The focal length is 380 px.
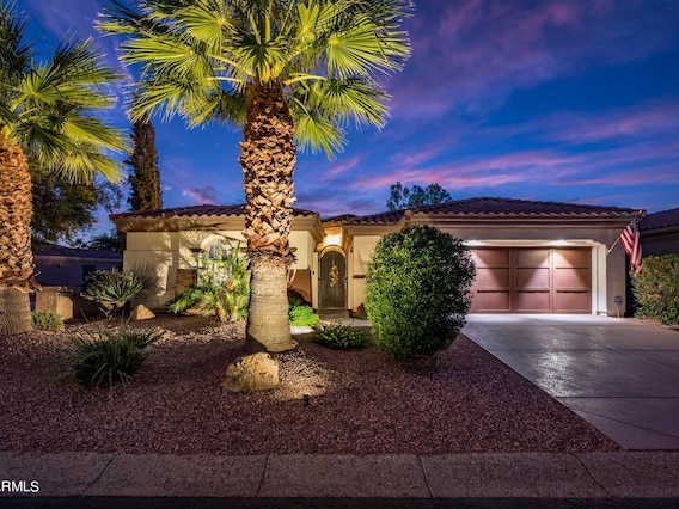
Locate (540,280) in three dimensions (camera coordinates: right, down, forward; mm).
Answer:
(6749, 864, 12848)

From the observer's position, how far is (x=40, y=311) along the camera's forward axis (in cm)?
1007

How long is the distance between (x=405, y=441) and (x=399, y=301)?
7.42 ft

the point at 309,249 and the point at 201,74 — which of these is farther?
the point at 309,249

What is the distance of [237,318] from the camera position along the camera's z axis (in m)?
9.69

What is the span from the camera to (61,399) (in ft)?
15.2

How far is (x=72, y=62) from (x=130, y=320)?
643 centimetres

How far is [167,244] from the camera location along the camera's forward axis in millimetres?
12932

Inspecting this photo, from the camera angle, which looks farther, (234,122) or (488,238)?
(488,238)

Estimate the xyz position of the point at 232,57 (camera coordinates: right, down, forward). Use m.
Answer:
(-1.91, -3.51, 6.81)

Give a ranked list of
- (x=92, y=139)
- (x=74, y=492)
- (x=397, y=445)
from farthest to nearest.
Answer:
(x=92, y=139)
(x=397, y=445)
(x=74, y=492)

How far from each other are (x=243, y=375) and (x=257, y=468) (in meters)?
1.63

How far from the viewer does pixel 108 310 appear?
11.3 metres

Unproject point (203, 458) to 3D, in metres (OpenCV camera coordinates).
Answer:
(-1.24, 1.86, 3.48)

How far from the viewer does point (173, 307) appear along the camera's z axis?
1106 centimetres

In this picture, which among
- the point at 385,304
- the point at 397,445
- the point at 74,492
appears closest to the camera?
the point at 74,492

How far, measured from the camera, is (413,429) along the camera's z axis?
398cm

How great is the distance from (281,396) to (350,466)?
157cm

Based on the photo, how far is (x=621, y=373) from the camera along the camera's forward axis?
20.1 feet

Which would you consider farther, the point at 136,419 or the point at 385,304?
the point at 385,304

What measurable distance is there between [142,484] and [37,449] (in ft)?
4.46

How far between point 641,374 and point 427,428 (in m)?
4.37

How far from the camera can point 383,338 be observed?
19.3 ft
